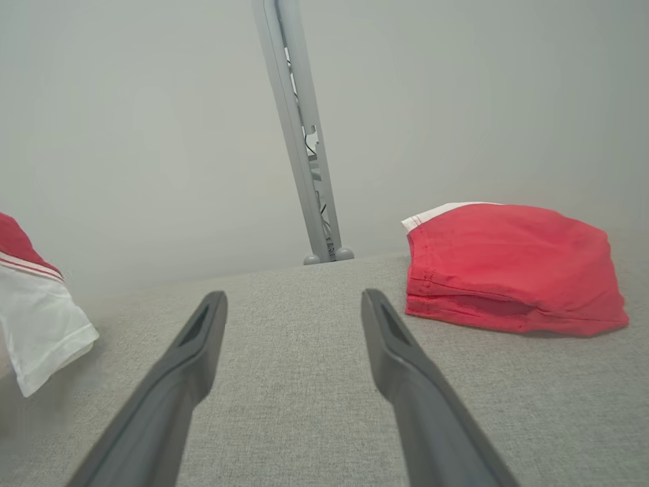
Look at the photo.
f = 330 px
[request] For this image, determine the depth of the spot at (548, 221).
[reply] 32.1cm.
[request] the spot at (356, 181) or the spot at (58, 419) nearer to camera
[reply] The spot at (58, 419).
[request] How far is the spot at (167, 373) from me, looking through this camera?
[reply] 7.0cm.
